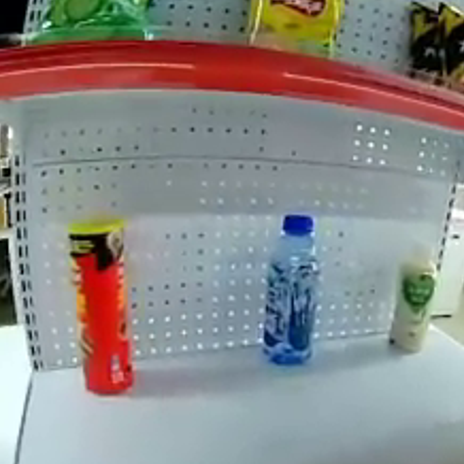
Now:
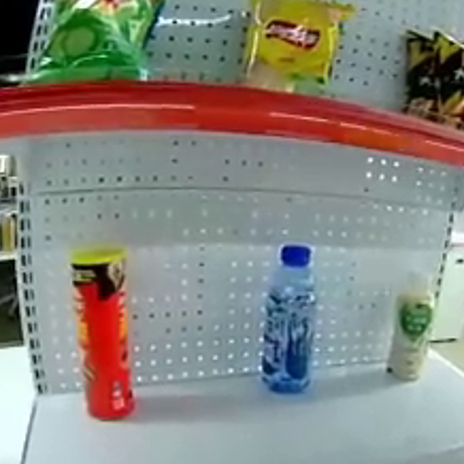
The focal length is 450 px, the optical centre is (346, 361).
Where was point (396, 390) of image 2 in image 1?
[399, 362]
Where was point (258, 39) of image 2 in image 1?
[262, 6]
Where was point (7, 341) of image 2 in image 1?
[1, 321]
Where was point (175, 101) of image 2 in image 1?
[178, 60]
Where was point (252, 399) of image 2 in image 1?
[253, 371]
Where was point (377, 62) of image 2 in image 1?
[381, 33]
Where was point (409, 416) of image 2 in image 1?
[412, 388]
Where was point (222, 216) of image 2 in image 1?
[222, 185]
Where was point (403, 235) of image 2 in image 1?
[405, 206]
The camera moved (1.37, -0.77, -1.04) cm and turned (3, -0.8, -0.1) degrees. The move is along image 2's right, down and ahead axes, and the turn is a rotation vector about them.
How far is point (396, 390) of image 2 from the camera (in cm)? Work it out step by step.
Match in image 1: (399, 362)
Lens distortion: small
Without the rotation = (399, 362) rotated by (-3, 0.8, 0.1) degrees = (405, 386)
Disparity in x = 405 - 396 = 9 px, too small to triangulate
Depth ~ 70.6 cm
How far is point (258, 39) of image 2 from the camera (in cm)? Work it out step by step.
Match in image 1: (262, 6)
Lens distortion: too large to triangulate
Depth ~ 41.5 cm
